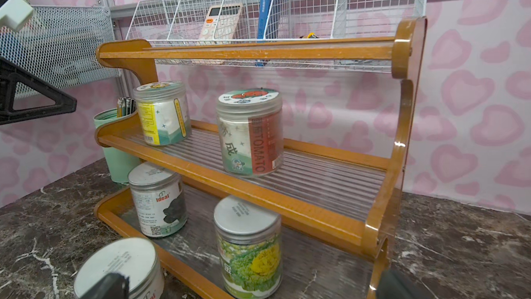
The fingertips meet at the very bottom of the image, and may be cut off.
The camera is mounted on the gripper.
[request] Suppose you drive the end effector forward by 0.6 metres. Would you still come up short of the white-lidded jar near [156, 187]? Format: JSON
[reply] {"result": false}
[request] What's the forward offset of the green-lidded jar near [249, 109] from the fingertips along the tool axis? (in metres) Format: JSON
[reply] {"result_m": 0.21}
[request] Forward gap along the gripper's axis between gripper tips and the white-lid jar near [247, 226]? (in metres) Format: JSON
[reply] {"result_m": 0.17}
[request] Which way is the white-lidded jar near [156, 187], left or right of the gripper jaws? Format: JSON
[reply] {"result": "left"}
